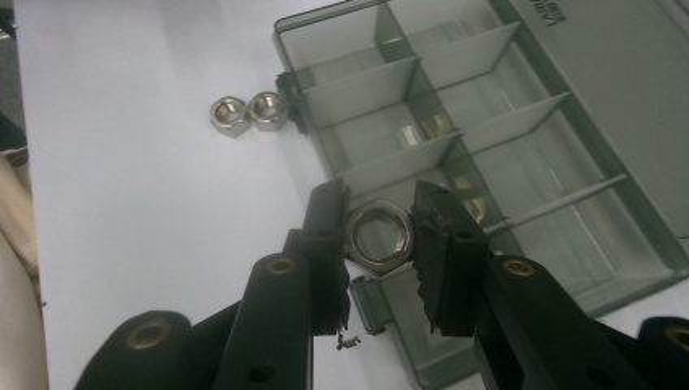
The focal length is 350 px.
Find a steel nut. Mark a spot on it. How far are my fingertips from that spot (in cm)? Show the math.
Where the fingertips would meet: pixel (371, 215), depth ≈ 11.2 cm
Steel nut: pixel (231, 122), depth ≈ 21.1 cm
Forward = object depth − fingertip depth = 21.1 − 11.2 = 9.9 cm
Right of the fingertips ≈ -7.6 cm
Down from the fingertips ≈ -5.0 cm
Total distance = √(forward² + right² + down²) = √(9.9² + (-7.6)² + (-5.0)²) = 13.4 cm
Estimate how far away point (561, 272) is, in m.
0.188
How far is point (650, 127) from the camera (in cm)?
21.5
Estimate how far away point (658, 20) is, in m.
0.240
